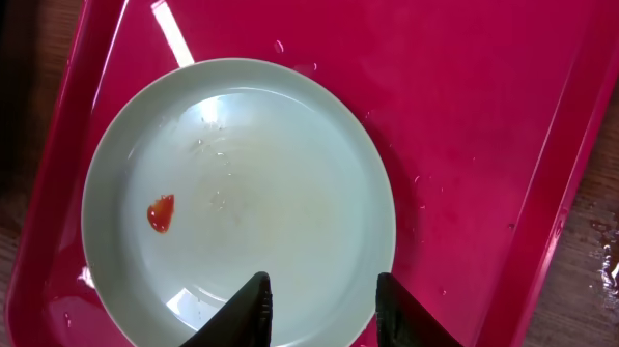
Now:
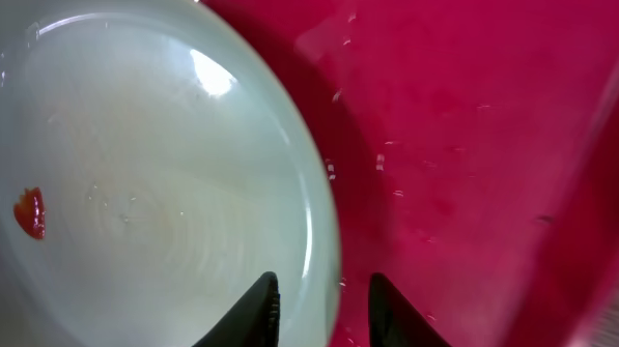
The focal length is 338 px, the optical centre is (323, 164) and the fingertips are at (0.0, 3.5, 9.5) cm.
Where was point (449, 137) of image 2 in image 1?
[455, 174]
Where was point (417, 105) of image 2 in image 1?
[437, 155]
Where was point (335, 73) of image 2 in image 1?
[390, 134]
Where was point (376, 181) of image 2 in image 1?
[411, 200]
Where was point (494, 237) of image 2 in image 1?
[481, 237]
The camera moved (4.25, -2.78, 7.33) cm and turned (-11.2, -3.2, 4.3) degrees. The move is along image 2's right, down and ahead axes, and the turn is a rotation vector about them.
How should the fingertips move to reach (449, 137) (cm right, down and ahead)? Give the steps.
In image 1: (455, 174)
Lens distortion: small
Corrected for the turn = (455, 174) rotated by (11.2, 3.2, -4.3) degrees = (478, 96)
Parallax in y = 96 - 137 = -41 px
Pixels from centre = 96 - 164 = -68 px
Depth = (focal length * move down - pixels from centre * move ahead) / parallax = (338 * (-2.78) - (-68) * 7.33) / (-41) = (-939.64 - (-498.44)) / (-41) = -441.2 / (-41) = 10.8 cm
Right of the camera = (x - centre x) * depth / focal length = (449 - 323) * 10.8 / 338 = 4.0 cm
Down from the camera = (y - centre y) * depth / focal length = (137 - 164) * 10.8 / 338 = -0.9 cm
Offset = (right, down, depth) - fingertips = (4.0, -0.9, 10.8) - (0.0, 3.5, 9.5) = (4.0, -4.4, 1.3) cm
Between the fingers? no
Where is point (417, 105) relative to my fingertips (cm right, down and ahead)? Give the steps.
In image 1: (437, 155)
Lens distortion: small
Corrected for the turn = (437, 155) rotated by (11.2, 3.2, -4.3) degrees = (458, 77)
Parallax in x = 458 - 417 = 41 px
Pixels from centre = 458 - 323 = 135 px
Depth = (focal length * move right - pixels from centre * move ahead) / parallax = (338 * 4.25 - 135 * 7.33) / 41 = (1436.5 - 989.55) / 41 = 446.95 / 41 = 10.9 cm
Right of the camera = (x - centre x) * depth / focal length = (417 - 323) * 10.9 / 338 = 3.0 cm
Down from the camera = (y - centre y) * depth / focal length = (105 - 164) * 10.9 / 338 = -1.9 cm
Offset = (right, down, depth) - fingertips = (3.0, -1.9, 10.9) - (0.0, 3.5, 9.5) = (3.0, -5.4, 1.4) cm
Between the fingers? no
